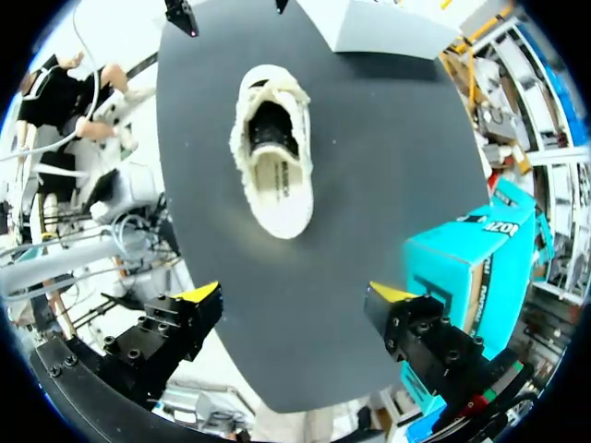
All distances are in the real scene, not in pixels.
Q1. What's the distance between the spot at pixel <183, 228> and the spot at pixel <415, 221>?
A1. 395 mm.

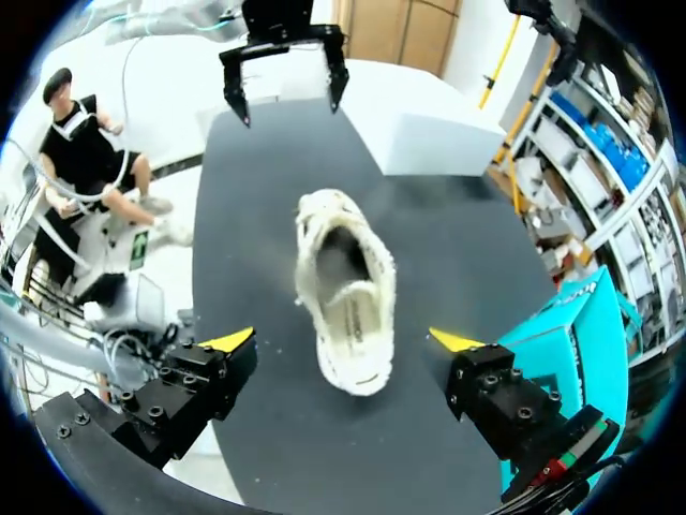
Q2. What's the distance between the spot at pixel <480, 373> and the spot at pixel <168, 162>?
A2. 2008 mm.

